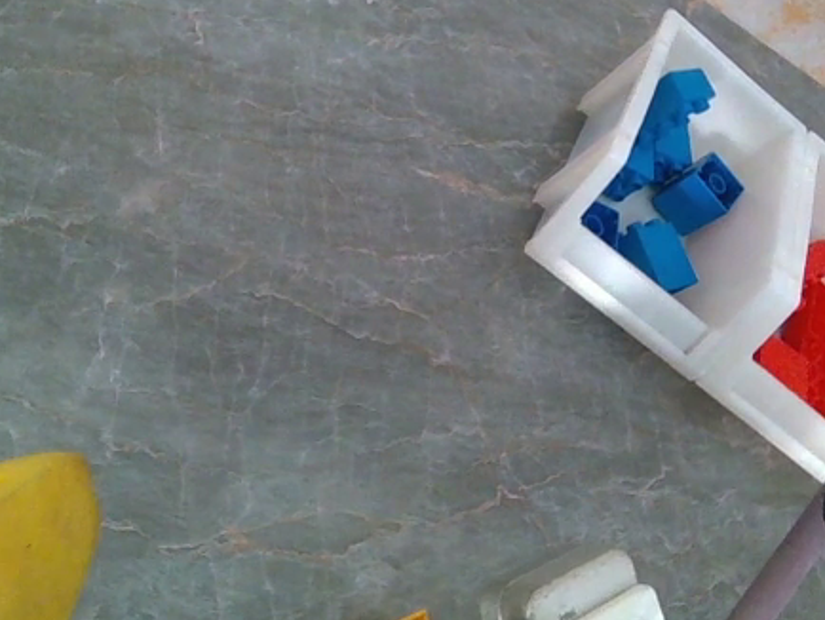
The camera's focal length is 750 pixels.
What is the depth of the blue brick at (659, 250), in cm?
42.7
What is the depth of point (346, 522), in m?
0.306
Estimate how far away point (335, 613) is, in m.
0.289
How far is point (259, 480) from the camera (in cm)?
29.6
